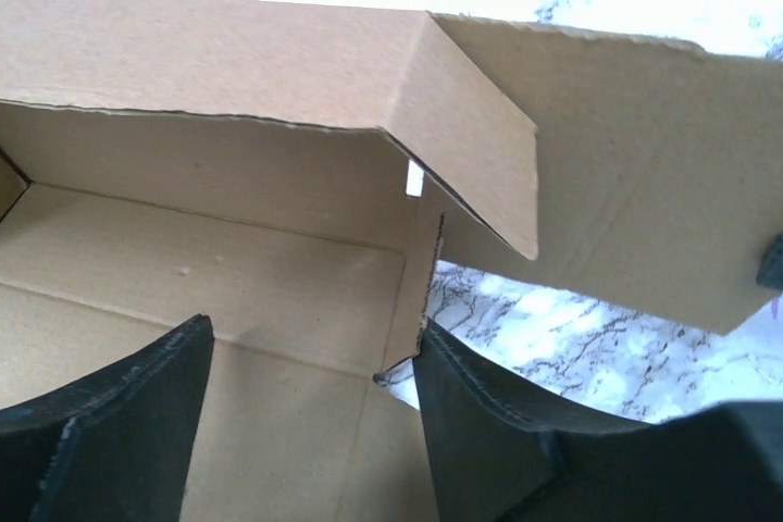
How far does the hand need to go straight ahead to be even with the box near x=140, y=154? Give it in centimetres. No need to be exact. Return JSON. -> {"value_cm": 6}
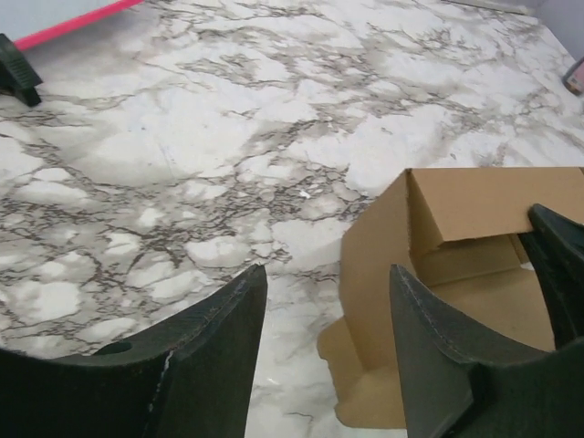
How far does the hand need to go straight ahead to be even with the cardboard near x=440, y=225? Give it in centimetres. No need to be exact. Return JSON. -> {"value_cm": 6}
